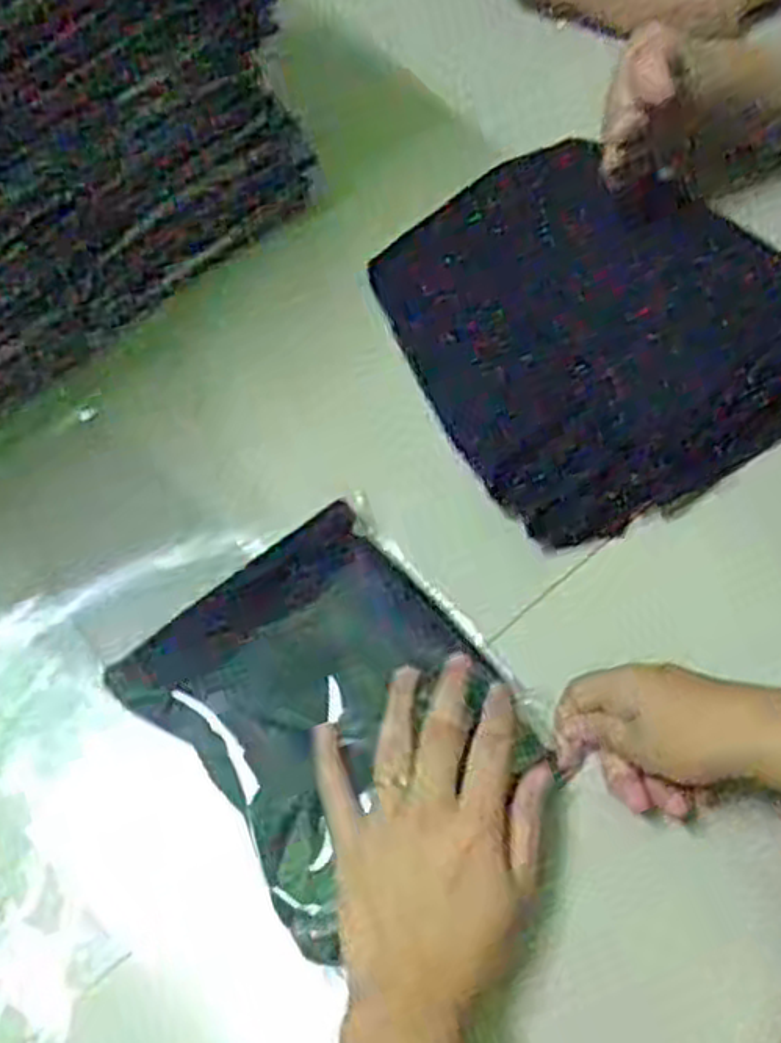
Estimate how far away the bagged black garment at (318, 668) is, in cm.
52.0
